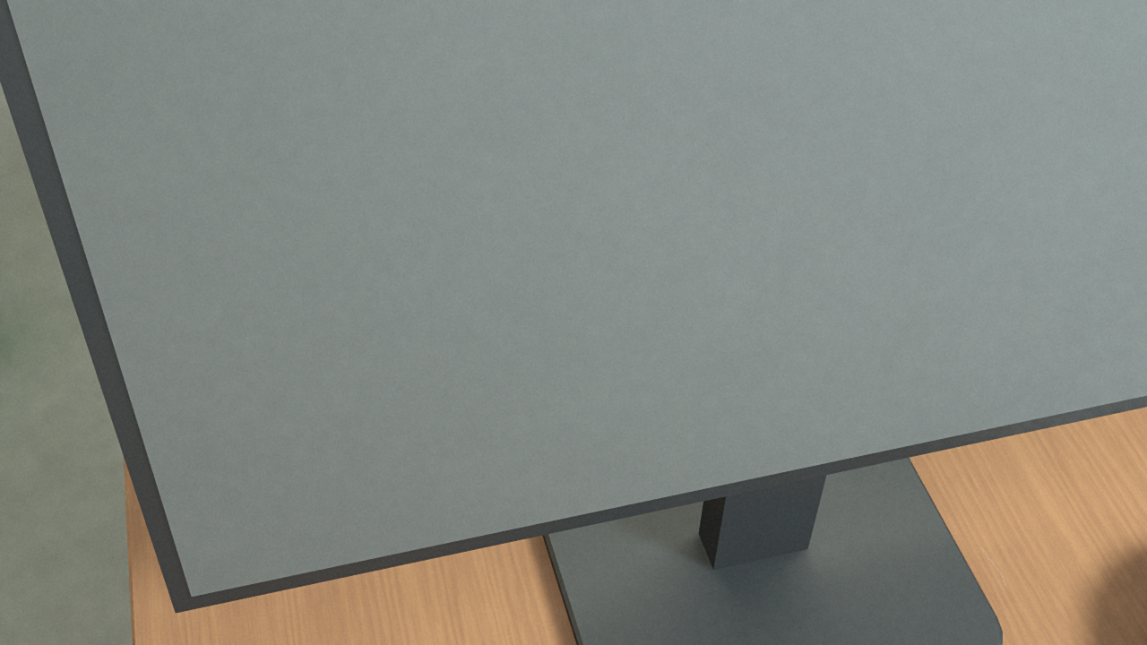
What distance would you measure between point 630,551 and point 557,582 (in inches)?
1.70

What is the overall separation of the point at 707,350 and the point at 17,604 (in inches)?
51.08

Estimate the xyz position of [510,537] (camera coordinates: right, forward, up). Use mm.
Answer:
(-30, 674, -102)

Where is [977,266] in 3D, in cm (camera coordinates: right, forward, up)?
(17.8, 62.2, 2.5)

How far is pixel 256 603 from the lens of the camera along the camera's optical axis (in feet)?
2.475

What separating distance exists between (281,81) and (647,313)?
0.194 meters

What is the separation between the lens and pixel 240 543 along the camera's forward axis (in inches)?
24.43

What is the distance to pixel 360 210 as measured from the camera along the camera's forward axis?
0.503 m

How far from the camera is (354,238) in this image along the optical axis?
512 millimetres

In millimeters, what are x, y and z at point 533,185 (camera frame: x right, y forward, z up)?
(-15, 517, 50)

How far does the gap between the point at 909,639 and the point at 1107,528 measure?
0.151m

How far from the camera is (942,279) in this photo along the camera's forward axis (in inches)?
24.48

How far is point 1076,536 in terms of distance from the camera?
79.8 cm

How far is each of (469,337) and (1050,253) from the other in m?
0.265

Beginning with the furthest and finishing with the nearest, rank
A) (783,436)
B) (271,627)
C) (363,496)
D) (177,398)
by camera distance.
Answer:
(271,627)
(783,436)
(363,496)
(177,398)

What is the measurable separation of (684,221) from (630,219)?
2.3cm

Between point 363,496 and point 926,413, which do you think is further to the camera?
point 926,413

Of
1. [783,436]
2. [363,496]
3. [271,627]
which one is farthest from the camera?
[271,627]

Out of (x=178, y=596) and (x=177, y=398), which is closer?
(x=177, y=398)

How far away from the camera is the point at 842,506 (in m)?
0.796

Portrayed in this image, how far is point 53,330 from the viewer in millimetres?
1954

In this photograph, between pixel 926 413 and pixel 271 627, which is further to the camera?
pixel 271 627

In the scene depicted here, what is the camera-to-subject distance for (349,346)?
55.1 centimetres
